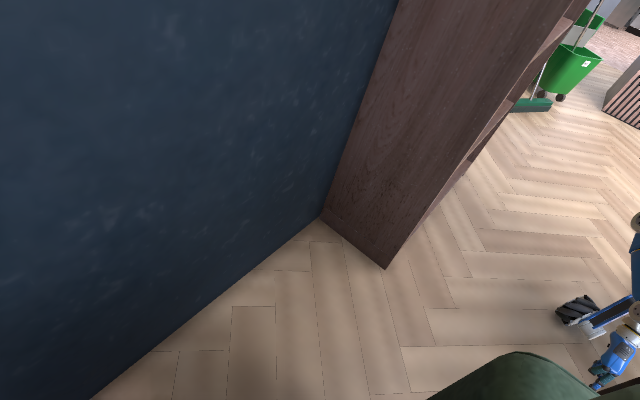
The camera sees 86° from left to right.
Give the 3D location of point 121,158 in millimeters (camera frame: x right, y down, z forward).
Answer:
(-251, -52, 434)

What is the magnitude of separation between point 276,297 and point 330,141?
478 millimetres

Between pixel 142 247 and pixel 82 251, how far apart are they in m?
0.10

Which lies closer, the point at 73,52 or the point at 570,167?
the point at 73,52

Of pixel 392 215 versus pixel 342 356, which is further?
pixel 392 215

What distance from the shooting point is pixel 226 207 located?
0.71m

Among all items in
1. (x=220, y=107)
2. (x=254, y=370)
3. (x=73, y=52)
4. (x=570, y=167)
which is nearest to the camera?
(x=73, y=52)

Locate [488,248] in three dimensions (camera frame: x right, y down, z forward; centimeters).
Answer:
(67.4, 19.4, 137.3)

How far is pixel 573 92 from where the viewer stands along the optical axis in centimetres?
298.8

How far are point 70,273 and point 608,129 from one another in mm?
3345

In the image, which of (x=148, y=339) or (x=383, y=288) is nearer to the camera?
(x=148, y=339)

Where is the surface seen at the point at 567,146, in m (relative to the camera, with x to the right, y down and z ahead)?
(1.590, -0.344, 2.205)

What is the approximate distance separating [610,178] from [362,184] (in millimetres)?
1882

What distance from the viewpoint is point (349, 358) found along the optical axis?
0.94m

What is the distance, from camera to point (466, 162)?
160.9 centimetres

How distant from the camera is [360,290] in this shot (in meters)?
1.09

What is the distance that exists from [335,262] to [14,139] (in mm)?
927

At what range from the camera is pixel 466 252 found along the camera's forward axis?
132.7cm

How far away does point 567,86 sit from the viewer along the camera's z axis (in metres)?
2.59

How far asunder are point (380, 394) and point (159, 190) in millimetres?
756

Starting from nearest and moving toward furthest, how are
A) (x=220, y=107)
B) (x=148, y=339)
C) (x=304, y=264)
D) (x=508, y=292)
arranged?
1. (x=220, y=107)
2. (x=148, y=339)
3. (x=304, y=264)
4. (x=508, y=292)

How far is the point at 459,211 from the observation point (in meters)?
1.49

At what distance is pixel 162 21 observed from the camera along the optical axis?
37.0cm
